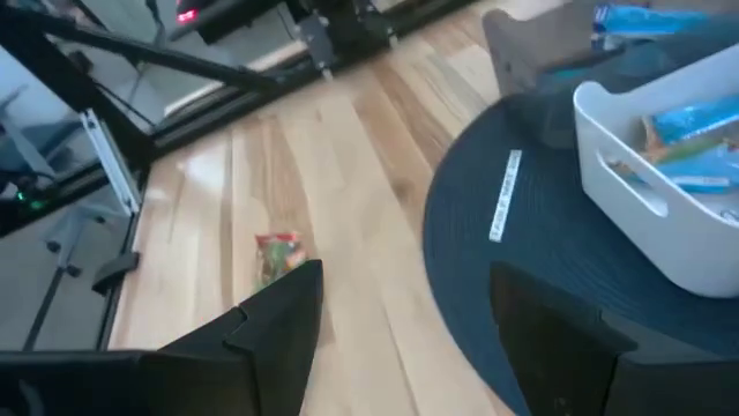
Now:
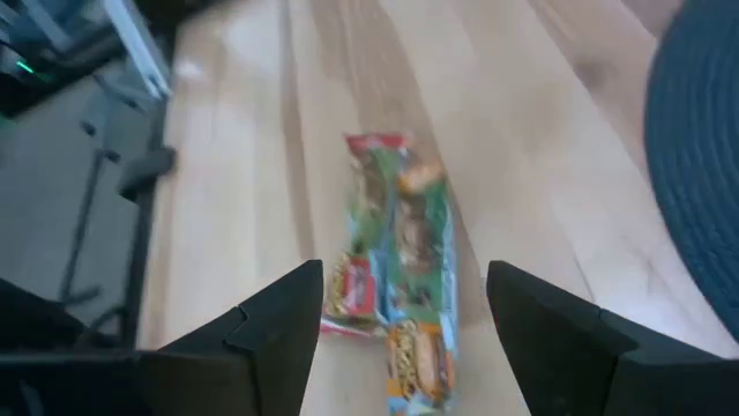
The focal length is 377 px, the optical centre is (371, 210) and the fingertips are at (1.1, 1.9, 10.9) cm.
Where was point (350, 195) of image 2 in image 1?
[254, 273]
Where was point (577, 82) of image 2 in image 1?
[393, 195]
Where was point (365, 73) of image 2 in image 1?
[275, 192]
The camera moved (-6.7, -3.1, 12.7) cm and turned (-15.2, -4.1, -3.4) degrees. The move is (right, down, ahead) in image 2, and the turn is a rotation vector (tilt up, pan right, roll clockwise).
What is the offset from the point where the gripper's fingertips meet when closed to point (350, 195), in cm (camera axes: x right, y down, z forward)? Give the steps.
Match in image 1: (254, 273)
Lens distortion: small
Without the rotation = (254, 273) rotated by (15.2, 4.1, 3.4) degrees = (283, 166)
Shift in x = 283 - 350 = -67 px
Pixels from centre = 283 - 371 = -88 px
Depth = (focal length * move right - pixels from centre * move ahead) / shift = (377 * (-6.7) - (-88) * 12.7) / (-67) = (-2525.9 - (-1117.6)) / (-67) = -1408.3 / (-67) = 21.0 cm
Right of the camera = (x - centre x) * depth / focal length = (350 - 371) * 21.0 / 377 = -1.2 cm
Down from the camera = (y - centre y) * depth / focal length = (195 - 210) * 21.0 / 377 = -0.8 cm
From the fingertips = (right, down, depth) - fingertips = (-1.2, -0.8, 21.0) - (1.1, 1.9, 10.9) = (-2.3, -2.7, 10.1) cm
Between the fingers? no
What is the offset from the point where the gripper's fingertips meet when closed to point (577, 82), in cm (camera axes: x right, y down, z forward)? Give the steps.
Match in image 1: (393, 195)
Lens distortion: small
Without the rotation = (393, 195) rotated by (15.2, 4.1, 3.4) degrees = (426, 93)
Shift in x = 426 - 577 = -151 px
Pixels from centre = 426 - 371 = 55 px
Depth = (focal length * move right - pixels from centre * move ahead) / shift = (377 * (-6.7) - 55 * 12.7) / (-151) = (-2525.9 - 698.5) / (-151) = -3224.4 / (-151) = 21.4 cm
Right of the camera: about 11.9 cm
Down from the camera: about -7.3 cm
From the fingertips = (right, down, depth) - fingertips = (11.9, -7.3, 21.4) - (1.1, 1.9, 10.9) = (10.8, -9.2, 10.5) cm
Between the fingers? no
